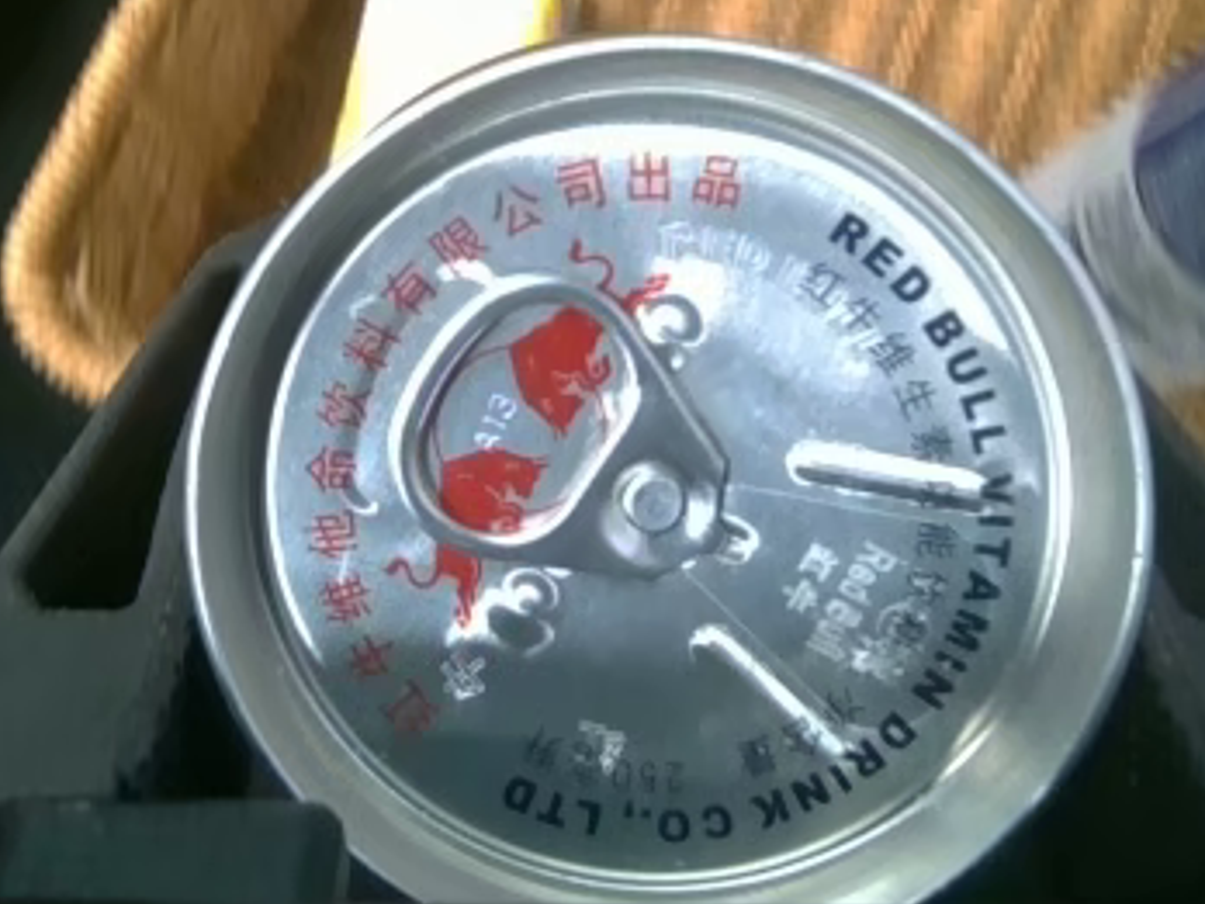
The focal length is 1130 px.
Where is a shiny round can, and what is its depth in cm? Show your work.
Position in the image: (666, 452)
Edge pixels: (192, 472), (1147, 472)
Size in the image = 1147 − 192 = 955 px
True size ≈ 6.9 cm
Depth = focal length × true size / size in the image = 1130 × 6.9 / 955 = 8.2 cm
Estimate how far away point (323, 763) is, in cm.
7.9
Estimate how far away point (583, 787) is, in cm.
7.9
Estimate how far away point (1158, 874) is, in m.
0.076
